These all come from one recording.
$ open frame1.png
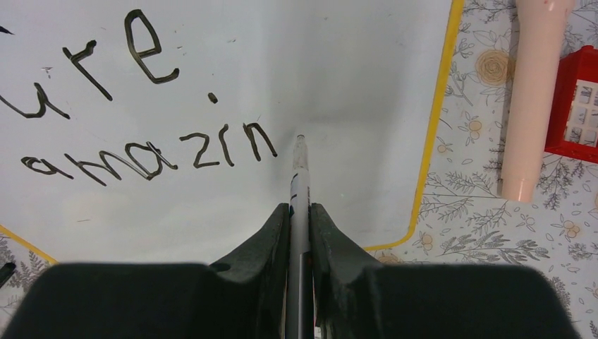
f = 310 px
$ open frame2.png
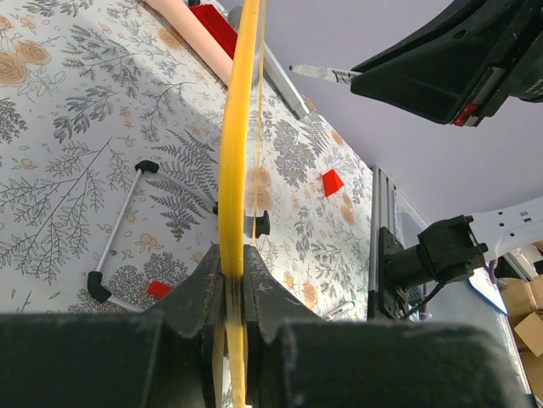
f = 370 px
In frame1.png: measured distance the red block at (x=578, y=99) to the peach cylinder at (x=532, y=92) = 5 cm.
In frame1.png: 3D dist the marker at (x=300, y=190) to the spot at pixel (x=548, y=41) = 30 cm.
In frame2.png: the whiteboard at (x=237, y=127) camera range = 10 cm.
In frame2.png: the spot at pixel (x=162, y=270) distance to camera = 33 cm.
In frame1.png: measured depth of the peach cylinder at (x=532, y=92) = 29 cm.
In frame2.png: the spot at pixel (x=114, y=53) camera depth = 42 cm.
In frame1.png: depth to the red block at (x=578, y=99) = 29 cm.
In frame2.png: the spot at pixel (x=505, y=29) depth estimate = 25 cm.
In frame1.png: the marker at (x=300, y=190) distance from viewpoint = 15 cm.
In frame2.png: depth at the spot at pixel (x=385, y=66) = 28 cm.
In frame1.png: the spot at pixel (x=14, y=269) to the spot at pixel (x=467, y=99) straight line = 56 cm.
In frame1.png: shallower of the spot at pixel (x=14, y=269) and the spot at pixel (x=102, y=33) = The spot at pixel (x=102, y=33).
